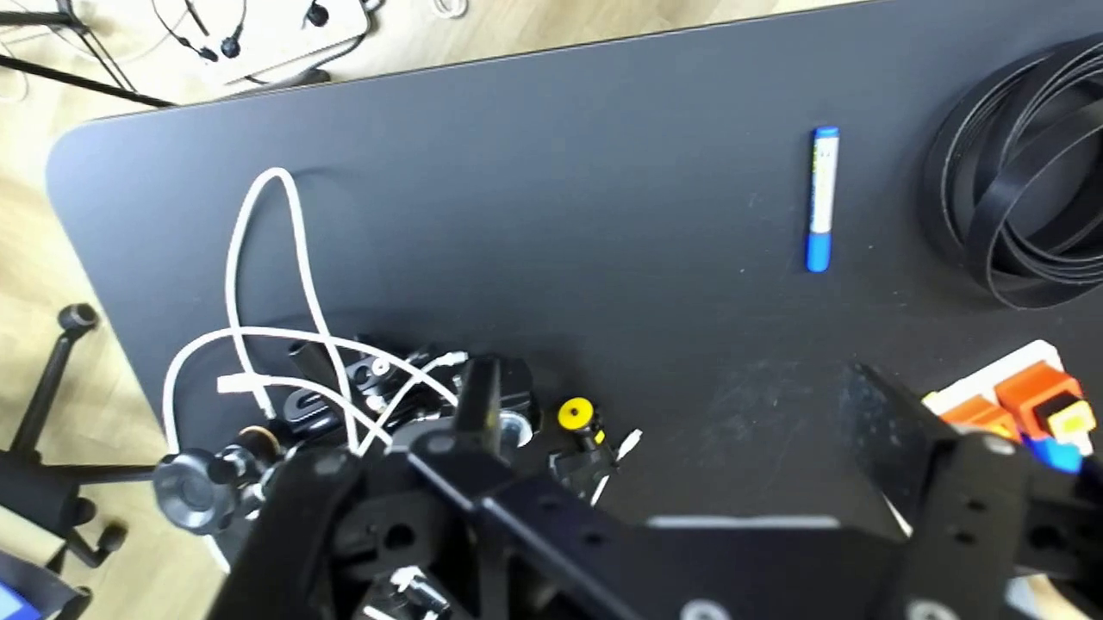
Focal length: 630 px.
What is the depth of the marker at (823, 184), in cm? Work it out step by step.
Real size ≈ 13.3 cm
Opposite edges: (818, 272), (827, 126)
Size in pixels = √((827 - 818)² + (272 - 126)²) = 146 px
Depth = focal length × real size / size in pixels = 630 × 13.3 / 146 = 57.4 cm
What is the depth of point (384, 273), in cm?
57.8
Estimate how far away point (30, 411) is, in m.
1.549
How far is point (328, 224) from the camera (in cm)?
56.0
